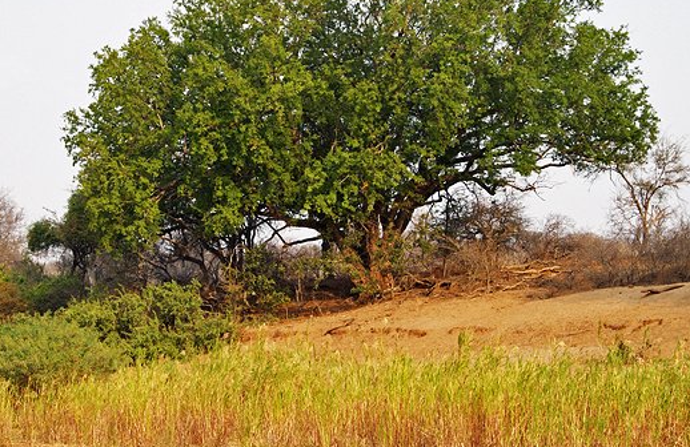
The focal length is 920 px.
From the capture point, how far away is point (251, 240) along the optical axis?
1022 inches

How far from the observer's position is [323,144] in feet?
81.4

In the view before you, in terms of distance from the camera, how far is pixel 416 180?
76.2ft

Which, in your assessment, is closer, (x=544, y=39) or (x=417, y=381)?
(x=417, y=381)

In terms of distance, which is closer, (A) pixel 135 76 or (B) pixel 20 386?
(B) pixel 20 386

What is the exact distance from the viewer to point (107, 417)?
1092 cm

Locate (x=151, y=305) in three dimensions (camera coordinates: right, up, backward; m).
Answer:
(-4.46, -1.89, -21.10)

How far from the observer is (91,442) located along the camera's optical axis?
35.8 feet

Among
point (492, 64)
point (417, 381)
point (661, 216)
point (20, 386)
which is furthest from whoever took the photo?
point (661, 216)

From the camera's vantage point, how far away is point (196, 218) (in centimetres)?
2581

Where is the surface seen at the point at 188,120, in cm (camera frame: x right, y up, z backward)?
(-393, 259, -2293)

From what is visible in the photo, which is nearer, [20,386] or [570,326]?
[20,386]

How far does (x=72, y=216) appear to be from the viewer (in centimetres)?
2862

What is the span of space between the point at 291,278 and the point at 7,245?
560 inches

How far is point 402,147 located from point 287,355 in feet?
41.1

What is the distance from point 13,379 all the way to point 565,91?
50.4 ft

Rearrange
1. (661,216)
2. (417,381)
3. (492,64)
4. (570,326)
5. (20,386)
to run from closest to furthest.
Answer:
(417,381) < (20,386) < (570,326) < (492,64) < (661,216)

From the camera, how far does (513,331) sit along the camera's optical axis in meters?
19.1

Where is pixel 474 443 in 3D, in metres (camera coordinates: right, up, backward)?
(1.26, -2.15, -9.13)

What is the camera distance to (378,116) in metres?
23.7

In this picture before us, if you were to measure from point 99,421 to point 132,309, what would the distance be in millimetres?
9918

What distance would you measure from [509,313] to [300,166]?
250 inches

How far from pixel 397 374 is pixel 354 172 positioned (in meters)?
13.0
